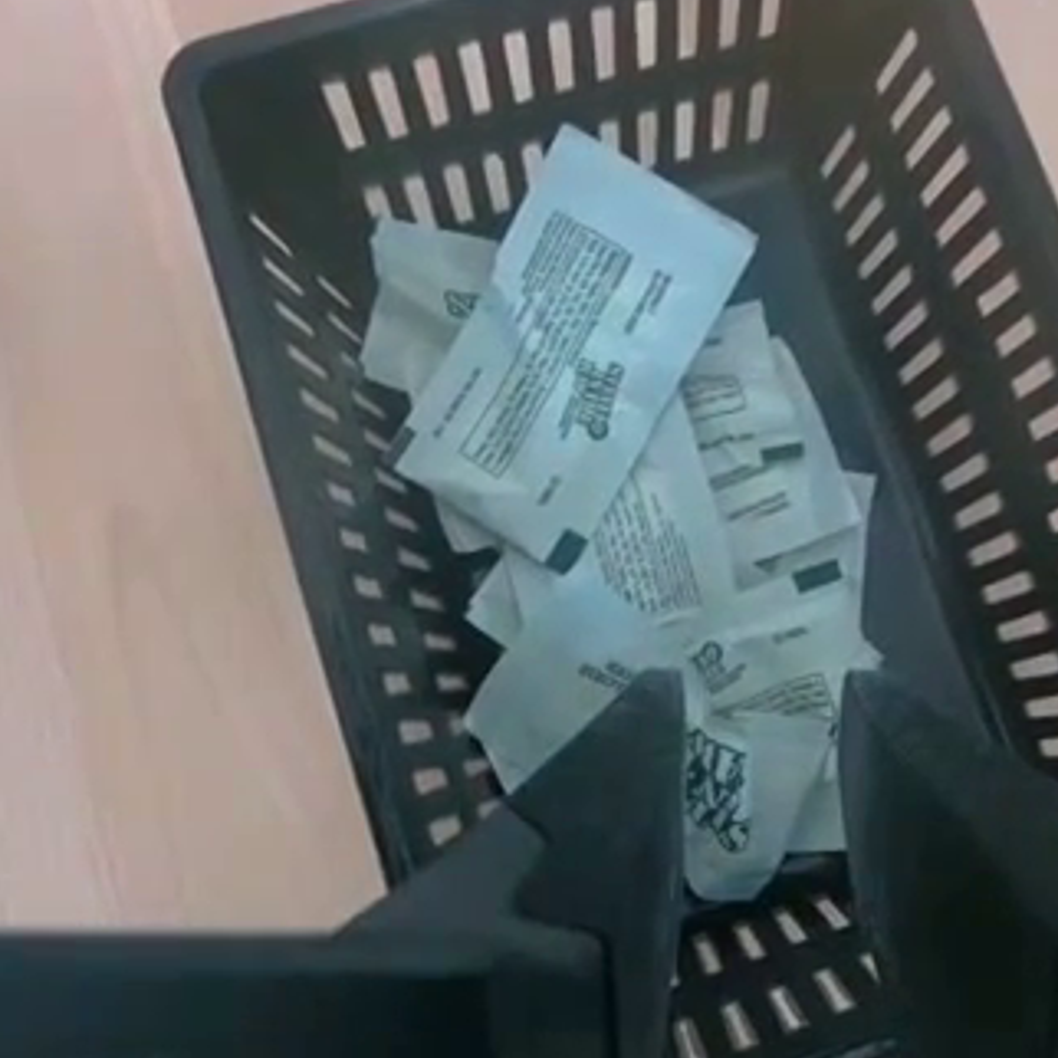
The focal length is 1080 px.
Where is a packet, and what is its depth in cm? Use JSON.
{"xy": [540, 405], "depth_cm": 17.3}
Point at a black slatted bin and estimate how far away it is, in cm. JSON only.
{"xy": [809, 96], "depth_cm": 18.5}
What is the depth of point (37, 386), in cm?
19.2
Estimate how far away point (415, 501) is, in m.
0.181
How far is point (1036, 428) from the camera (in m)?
0.160
